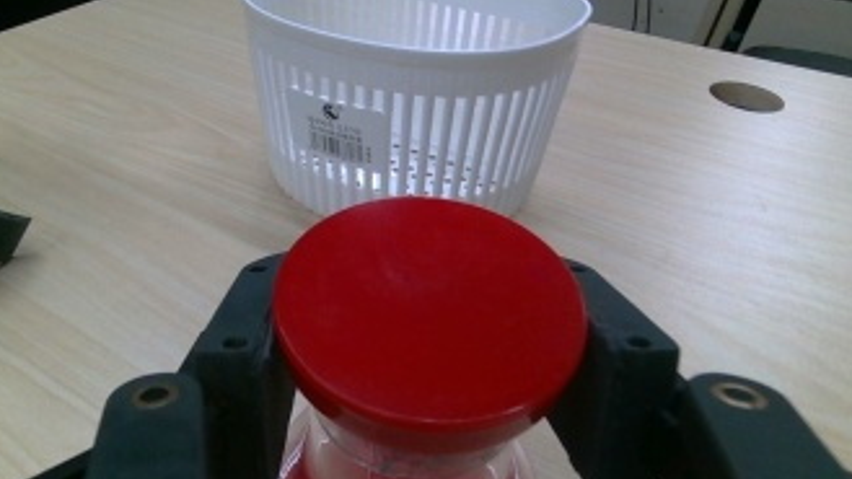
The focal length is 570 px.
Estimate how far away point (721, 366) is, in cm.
22.9
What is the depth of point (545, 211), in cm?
30.4
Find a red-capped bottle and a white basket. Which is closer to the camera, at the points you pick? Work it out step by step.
Red-capped bottle: pixel (431, 314), depth ≈ 6.8 cm
White basket: pixel (413, 50), depth ≈ 20.5 cm
Compare the depths: 6.8 < 20.5
Closer to the camera: red-capped bottle
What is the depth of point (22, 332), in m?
0.233
